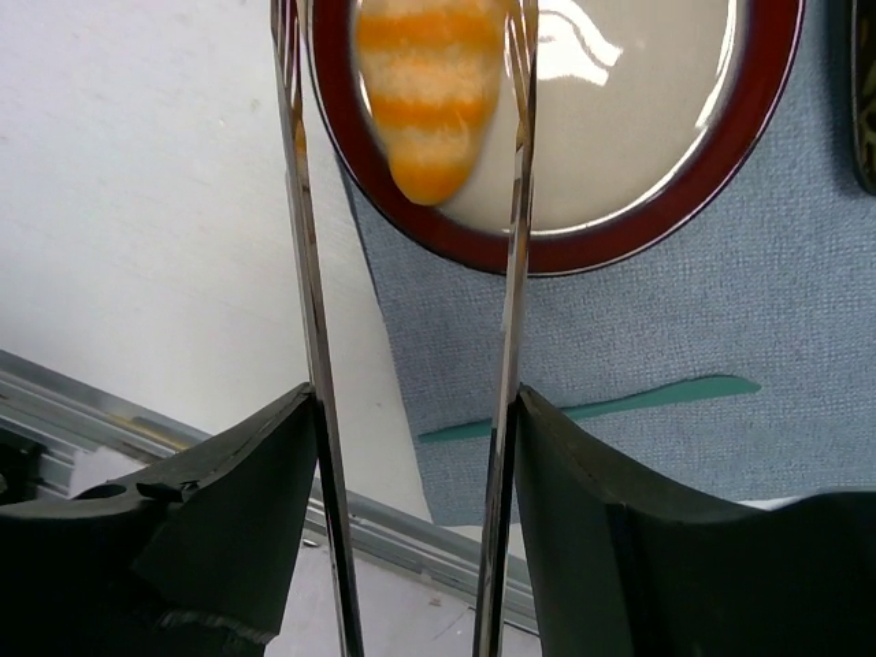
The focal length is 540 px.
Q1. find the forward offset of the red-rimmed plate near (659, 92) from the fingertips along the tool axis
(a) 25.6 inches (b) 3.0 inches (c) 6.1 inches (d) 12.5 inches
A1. c

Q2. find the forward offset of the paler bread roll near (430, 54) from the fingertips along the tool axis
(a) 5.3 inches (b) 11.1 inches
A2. a

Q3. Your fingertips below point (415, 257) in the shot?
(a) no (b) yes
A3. b

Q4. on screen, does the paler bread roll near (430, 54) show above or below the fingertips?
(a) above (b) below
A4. a

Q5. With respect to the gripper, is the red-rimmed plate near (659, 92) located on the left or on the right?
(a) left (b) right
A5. b

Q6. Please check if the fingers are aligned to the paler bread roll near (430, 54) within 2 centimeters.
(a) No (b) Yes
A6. a

